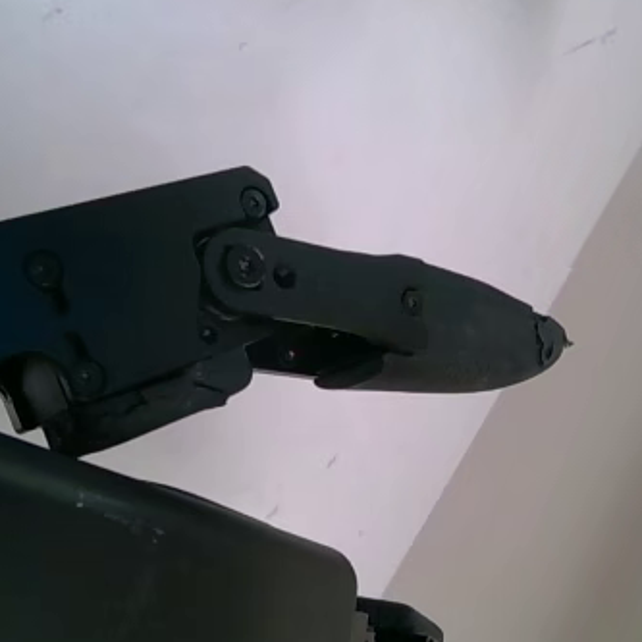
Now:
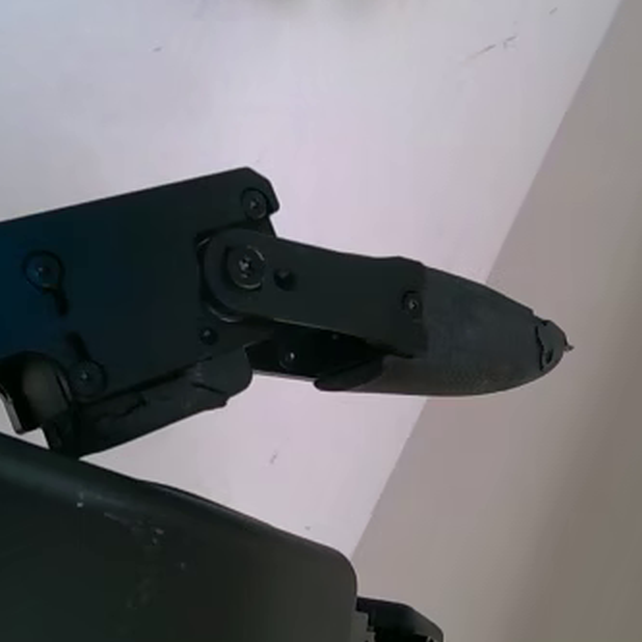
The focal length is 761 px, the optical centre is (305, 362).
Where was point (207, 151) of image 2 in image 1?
[284, 150]
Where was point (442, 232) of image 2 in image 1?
[521, 234]
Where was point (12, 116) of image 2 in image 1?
[85, 114]
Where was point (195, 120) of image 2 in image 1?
[274, 118]
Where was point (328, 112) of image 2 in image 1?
[413, 109]
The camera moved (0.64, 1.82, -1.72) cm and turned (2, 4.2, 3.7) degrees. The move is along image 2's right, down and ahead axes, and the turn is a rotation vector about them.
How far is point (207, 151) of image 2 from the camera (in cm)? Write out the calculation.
Same point in image 1: (284, 150)
Lens distortion: small
With the camera's turn undone = (284, 150) rotated by (-2, -4.2, -3.7) degrees = (216, 181)
Parallax in y = 181 - 151 = 30 px
Pixels from centre = 181 - 362 = -181 px
Depth = (focal length * move down - pixels from centre * move ahead) / parallax = (761 * 1.82 - (-181) * (-1.72)) / 30 = (1385.02 - 311.32) / 30 = 1073.7 / 30 = 35.8 cm
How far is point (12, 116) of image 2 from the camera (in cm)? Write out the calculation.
Same point in image 1: (85, 114)
Lens distortion: small
With the camera's turn undone = (85, 114) rotated by (-2, -4.2, -3.7) degrees = (11, 154)
Parallax in y = 154 - 116 = 38 px
Pixels from centre = 154 - 362 = -208 px
Depth = (focal length * move down - pixels from centre * move ahead) / parallax = (761 * 1.82 - (-208) * (-1.72)) / 38 = (1385.02 - 357.76) / 38 = 1027.26 / 38 = 27.0 cm
